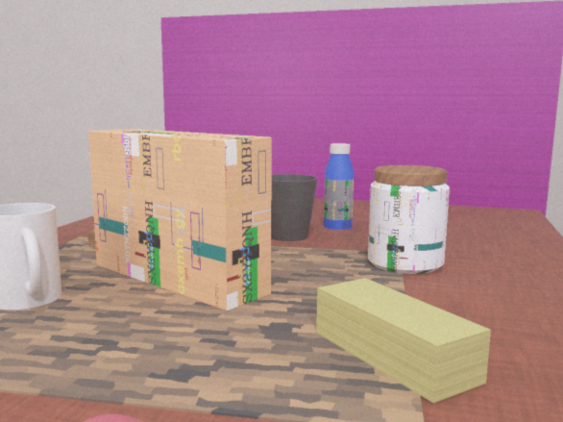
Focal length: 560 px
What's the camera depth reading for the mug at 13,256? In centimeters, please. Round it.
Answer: The depth of the mug at 13,256 is 51 cm.
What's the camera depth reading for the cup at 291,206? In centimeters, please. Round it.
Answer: The depth of the cup at 291,206 is 77 cm.
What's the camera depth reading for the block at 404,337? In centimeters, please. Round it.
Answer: The depth of the block at 404,337 is 38 cm.
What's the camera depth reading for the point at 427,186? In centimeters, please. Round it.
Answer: The depth of the point at 427,186 is 62 cm.
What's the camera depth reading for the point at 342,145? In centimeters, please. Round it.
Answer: The depth of the point at 342,145 is 84 cm.
